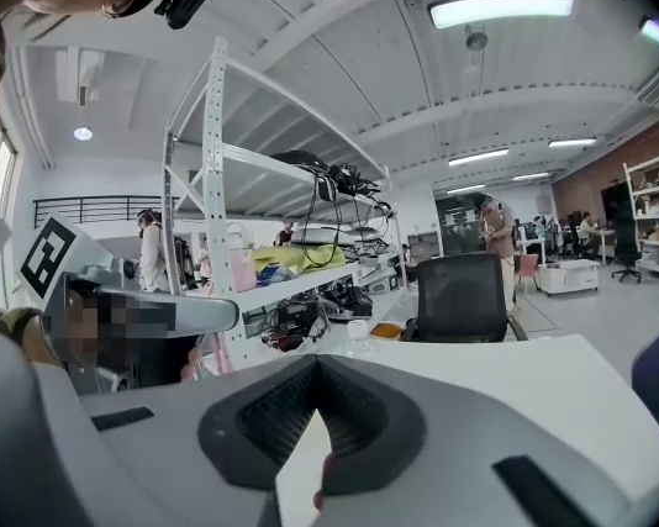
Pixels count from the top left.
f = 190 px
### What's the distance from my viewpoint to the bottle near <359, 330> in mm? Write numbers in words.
two hundred sixty-six millimetres

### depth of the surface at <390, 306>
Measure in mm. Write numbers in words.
one thousand four hundred seventy-five millimetres

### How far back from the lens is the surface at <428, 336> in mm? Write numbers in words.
nine hundred fifty millimetres

